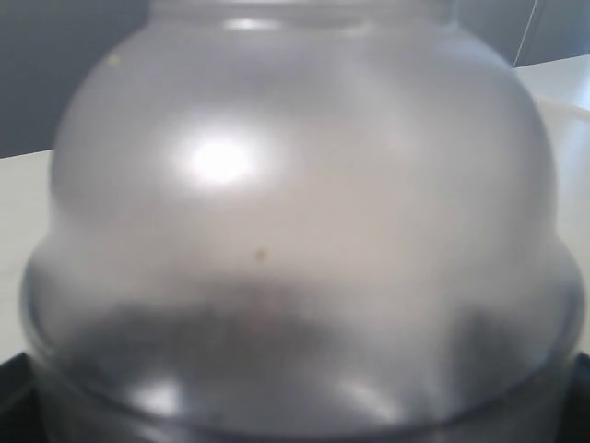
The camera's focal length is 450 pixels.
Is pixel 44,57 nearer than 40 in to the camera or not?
yes
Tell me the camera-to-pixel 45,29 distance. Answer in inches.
26.6
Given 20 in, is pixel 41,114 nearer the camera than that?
no
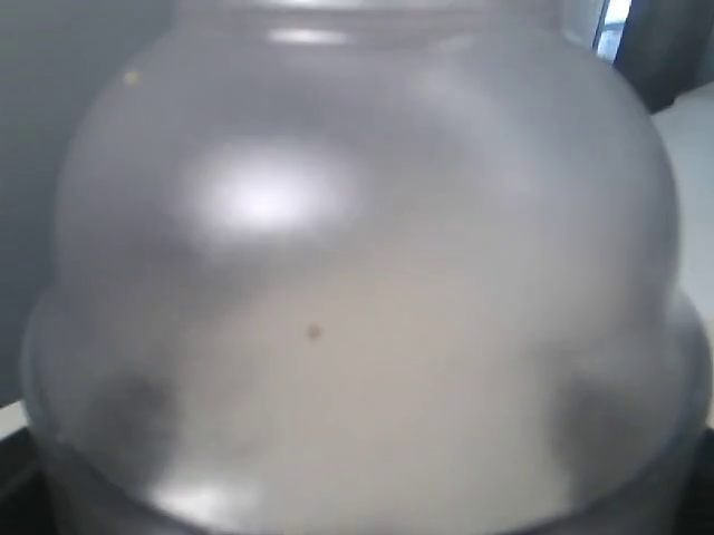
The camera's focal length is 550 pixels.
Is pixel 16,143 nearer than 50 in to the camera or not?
yes
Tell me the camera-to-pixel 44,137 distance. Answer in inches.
29.1
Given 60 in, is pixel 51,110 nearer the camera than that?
yes
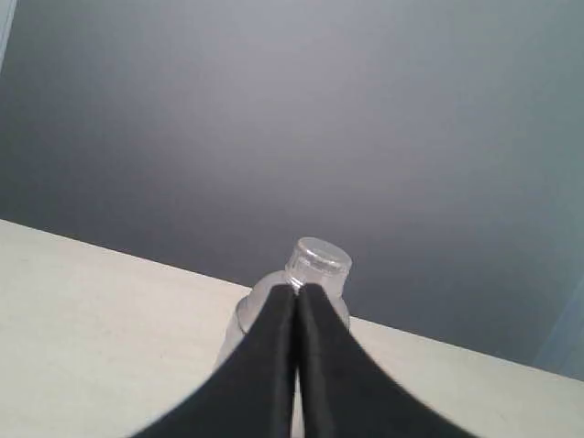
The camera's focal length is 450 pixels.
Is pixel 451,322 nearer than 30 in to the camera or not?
no
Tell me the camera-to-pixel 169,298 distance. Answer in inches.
25.1
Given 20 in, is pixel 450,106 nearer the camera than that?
no
